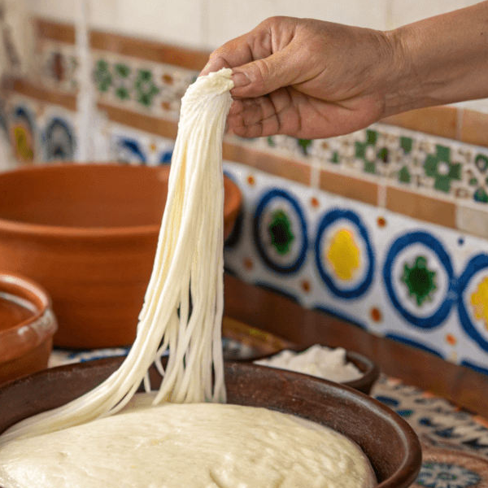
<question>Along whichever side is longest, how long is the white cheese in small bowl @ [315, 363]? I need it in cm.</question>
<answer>roughly 8.7 centimeters</answer>
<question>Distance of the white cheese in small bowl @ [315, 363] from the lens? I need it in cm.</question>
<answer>roughly 128.1 centimeters</answer>
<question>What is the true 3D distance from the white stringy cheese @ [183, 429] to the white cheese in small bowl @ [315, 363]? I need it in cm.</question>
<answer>roughly 21.5 centimeters</answer>
